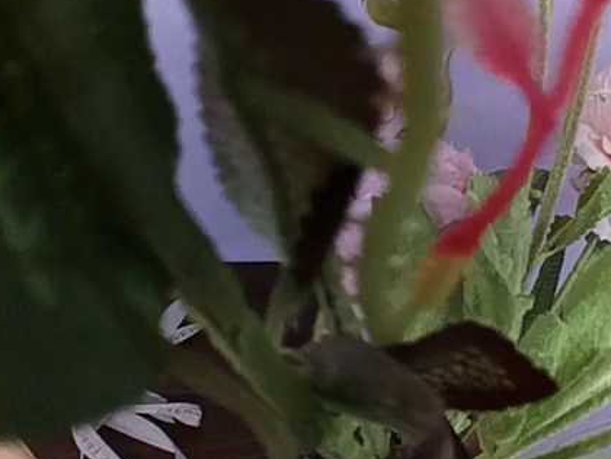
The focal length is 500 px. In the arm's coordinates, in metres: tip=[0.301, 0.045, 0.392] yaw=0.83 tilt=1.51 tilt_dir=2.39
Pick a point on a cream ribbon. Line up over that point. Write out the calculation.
Cream ribbon: at (131, 434)
Where the gripper would land: below the image
Error right in the image ~ -0.157 m
Error up in the image ~ 0.169 m
Image right, in the arm's axes = (cos(yaw), sin(yaw)) = (cos(0.83), sin(0.83)) = (0.675, 0.738)
Image up, in the arm's axes = (-sin(yaw), cos(yaw)) = (-0.738, 0.675)
Move = error right * image right + error up * image up = -0.157 * (0.675, 0.738) + 0.169 * (-0.738, 0.675) = (-0.231, -0.002) m
New position = tip + move = (0.301, 0.045) + (-0.231, -0.002) = (0.070, 0.043) m
Length of the move = sqrt((-0.231)**2 + (-0.002)**2) = 0.231 m
Lined up to begin with (within 0.02 m)? 0.231 >= 0.02, so no
